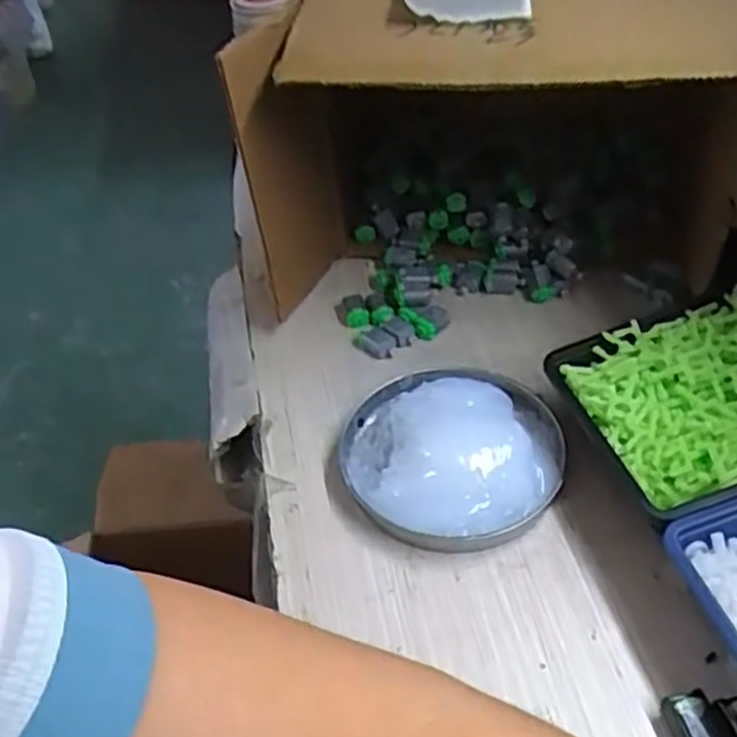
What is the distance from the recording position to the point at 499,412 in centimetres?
52.9

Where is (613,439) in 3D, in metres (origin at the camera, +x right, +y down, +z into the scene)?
(0.149, 0.043, 0.470)

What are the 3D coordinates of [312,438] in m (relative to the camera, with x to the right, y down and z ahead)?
(-0.040, 0.051, 0.559)

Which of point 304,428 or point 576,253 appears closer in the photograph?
point 304,428

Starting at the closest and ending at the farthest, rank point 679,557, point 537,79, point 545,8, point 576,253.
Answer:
point 679,557 → point 537,79 → point 545,8 → point 576,253

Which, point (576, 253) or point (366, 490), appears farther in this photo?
point (576, 253)

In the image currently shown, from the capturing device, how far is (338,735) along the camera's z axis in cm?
21.5

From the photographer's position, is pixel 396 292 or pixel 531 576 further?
pixel 396 292

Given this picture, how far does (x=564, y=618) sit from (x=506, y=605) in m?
0.034

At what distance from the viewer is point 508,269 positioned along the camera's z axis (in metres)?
0.653

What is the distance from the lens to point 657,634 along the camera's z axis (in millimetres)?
433

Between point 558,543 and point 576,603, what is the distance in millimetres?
40

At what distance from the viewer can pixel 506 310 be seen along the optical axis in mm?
641

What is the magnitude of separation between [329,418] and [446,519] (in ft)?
0.449

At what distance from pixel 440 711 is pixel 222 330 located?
0.478 meters

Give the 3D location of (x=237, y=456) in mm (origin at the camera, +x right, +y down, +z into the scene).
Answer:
(-98, 65, 578)

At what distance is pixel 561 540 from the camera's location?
0.474m

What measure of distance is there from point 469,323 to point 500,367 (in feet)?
0.176

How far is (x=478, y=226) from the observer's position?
676 millimetres

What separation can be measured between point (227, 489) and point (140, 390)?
115.9 cm

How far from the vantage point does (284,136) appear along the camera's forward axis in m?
0.531

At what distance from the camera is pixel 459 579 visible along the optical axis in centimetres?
46.4

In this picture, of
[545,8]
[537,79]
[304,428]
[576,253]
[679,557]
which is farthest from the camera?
[576,253]
